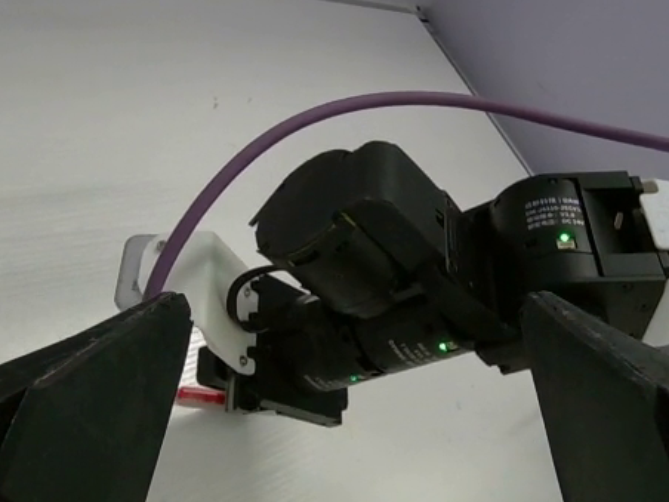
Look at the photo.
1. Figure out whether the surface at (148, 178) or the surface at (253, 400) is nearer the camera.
the surface at (253, 400)
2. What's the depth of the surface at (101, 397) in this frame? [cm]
10.6 centimeters
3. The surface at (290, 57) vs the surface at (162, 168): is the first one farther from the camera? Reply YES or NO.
YES
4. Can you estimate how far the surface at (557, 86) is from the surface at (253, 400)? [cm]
72.9 centimeters
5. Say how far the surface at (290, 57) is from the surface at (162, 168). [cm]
25.2 centimeters
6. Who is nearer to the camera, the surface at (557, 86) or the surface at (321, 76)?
the surface at (321, 76)
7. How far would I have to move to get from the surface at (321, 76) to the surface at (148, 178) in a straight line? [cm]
28.2 centimeters
